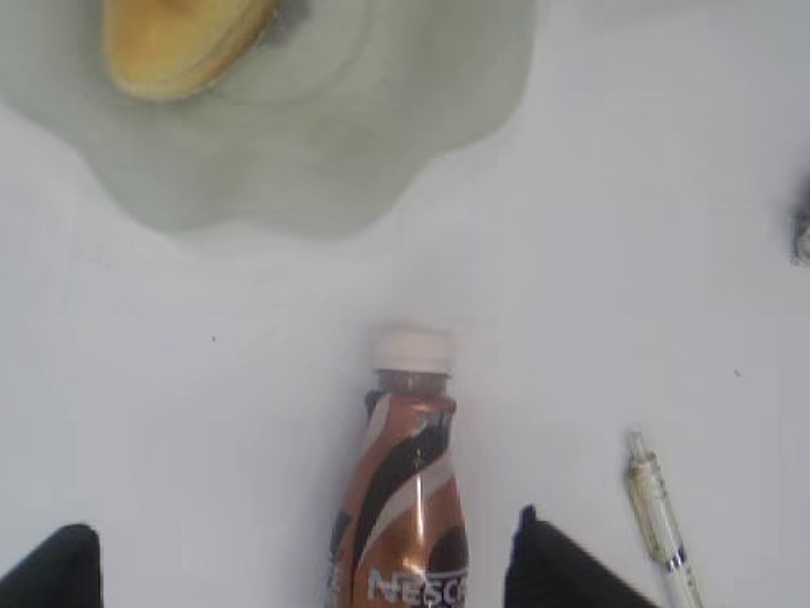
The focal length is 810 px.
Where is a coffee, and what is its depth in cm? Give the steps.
Position in the image: (403, 561)
Edge pixels: (333, 531), (466, 540)
Size in the image = sqrt((466 - 333)^2 + (540 - 531)^2) = 133 px
Physical size ≈ 5.3 cm
Distance from the camera = focal length * physical size / size in the image = 810 * 5.3 / 133 = 32.3 cm
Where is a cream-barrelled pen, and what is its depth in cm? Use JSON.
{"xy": [667, 533], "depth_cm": 35.9}
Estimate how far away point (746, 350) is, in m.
0.36
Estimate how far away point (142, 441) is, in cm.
36.0
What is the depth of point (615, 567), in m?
0.37
